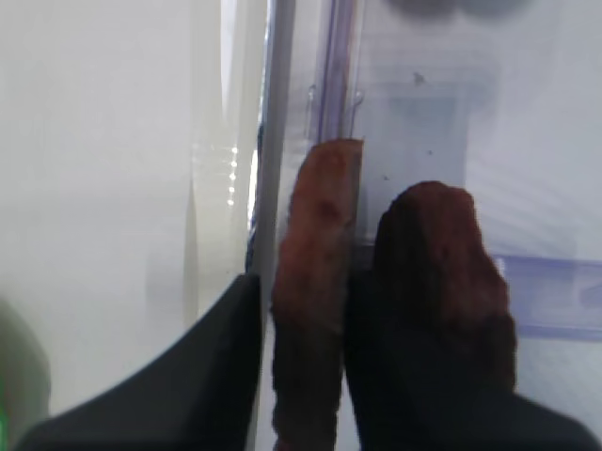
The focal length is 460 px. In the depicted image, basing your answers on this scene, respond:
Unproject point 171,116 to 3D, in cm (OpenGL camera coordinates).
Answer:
(-5.0, 3.6, -17.6)

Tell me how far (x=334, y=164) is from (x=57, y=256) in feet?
0.41

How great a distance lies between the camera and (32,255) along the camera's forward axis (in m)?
0.18

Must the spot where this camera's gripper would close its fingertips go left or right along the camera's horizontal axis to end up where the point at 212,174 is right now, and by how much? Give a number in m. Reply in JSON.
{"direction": "left", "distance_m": 0.035}

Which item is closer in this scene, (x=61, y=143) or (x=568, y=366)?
(x=61, y=143)

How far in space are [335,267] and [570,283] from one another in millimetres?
143

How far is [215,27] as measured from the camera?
0.17m

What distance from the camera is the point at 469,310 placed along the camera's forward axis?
9.6 centimetres

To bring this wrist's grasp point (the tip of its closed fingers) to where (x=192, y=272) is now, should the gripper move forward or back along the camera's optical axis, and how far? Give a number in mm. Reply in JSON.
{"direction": "forward", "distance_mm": 62}

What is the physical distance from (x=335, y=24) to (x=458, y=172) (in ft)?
0.25

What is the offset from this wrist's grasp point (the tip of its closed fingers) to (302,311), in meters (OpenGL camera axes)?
(0.000, 0.004, 0.025)

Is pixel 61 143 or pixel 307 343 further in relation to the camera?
pixel 61 143

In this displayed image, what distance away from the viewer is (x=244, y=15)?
173 millimetres

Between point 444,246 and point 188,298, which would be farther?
point 188,298

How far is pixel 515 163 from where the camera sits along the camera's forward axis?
187mm

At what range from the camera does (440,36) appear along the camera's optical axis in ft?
0.58

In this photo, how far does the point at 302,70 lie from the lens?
17.7cm

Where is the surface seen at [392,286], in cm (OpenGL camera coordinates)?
(2.9, -2.4, -14.8)

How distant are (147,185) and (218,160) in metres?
0.03

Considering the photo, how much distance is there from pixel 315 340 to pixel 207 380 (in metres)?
0.03

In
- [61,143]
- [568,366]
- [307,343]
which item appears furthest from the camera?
[568,366]

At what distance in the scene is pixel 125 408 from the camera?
0.204ft

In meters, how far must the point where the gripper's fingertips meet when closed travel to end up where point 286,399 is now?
0.03

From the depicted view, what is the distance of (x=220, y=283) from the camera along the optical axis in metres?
0.18

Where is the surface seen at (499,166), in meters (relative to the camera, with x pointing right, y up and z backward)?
(0.079, 0.018, -0.186)

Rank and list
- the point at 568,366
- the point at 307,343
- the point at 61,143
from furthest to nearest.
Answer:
the point at 568,366
the point at 61,143
the point at 307,343

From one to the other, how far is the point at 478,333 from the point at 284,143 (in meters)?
0.11
